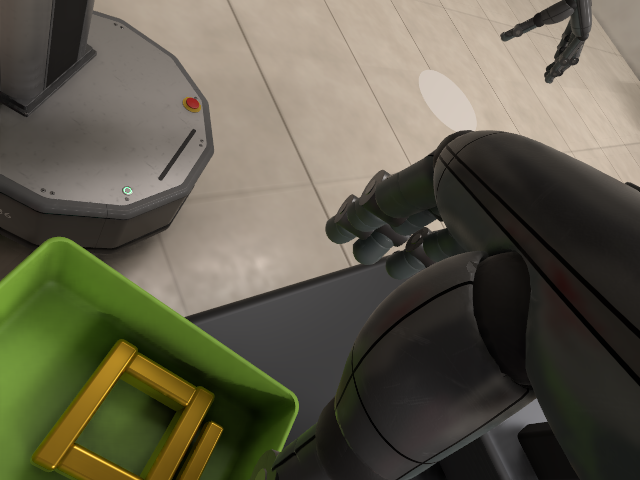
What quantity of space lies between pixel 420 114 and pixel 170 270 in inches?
61.68

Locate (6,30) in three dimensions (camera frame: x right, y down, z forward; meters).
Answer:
(-0.528, -0.353, 0.749)

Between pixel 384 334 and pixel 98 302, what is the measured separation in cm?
33.1

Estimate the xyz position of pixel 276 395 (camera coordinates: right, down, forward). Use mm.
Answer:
(-35, 125, 357)

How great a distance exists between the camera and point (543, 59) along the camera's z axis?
3725mm

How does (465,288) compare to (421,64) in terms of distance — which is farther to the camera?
(421,64)

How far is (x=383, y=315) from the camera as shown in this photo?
0.10 metres

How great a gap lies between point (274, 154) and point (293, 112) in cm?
25.3

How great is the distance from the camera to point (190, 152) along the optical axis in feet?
3.50

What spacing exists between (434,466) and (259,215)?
104.3 cm

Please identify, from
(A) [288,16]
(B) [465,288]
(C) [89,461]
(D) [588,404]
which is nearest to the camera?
(D) [588,404]

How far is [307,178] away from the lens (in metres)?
1.62

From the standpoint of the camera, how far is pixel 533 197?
90 mm

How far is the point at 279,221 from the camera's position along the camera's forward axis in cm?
145.9

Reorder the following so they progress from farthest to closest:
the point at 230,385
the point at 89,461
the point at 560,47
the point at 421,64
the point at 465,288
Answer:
1. the point at 421,64
2. the point at 560,47
3. the point at 230,385
4. the point at 89,461
5. the point at 465,288

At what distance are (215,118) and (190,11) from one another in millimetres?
492

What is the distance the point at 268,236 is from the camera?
1.41 m

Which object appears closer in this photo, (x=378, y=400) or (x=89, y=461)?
(x=378, y=400)

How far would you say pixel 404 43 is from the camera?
249.1cm

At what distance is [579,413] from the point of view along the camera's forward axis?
0.208 feet

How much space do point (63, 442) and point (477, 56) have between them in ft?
10.67

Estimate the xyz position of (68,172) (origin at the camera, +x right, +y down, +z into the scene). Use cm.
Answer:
(-50.2, -13.5, 88.8)

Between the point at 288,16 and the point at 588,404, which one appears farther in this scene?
the point at 288,16
